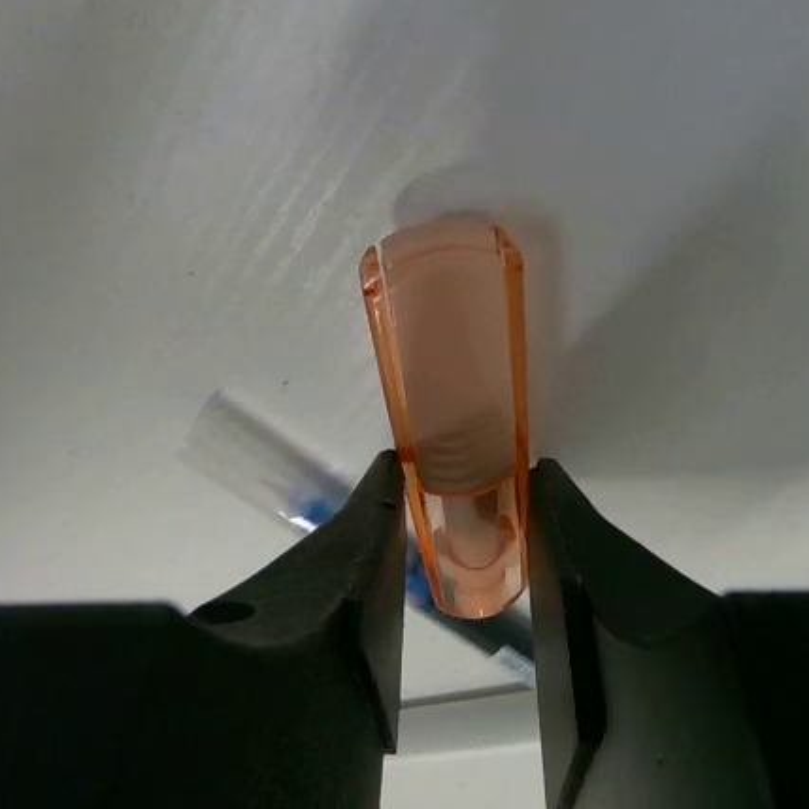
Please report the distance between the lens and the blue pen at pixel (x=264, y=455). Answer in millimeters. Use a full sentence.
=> Measured from the camera, the blue pen at pixel (x=264, y=455) is 163 mm away.
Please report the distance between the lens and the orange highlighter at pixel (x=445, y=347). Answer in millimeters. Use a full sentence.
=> Measured from the camera, the orange highlighter at pixel (x=445, y=347) is 130 mm away.
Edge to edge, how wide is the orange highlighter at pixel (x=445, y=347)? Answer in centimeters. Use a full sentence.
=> The estimated width of the orange highlighter at pixel (x=445, y=347) is 2.5 cm.
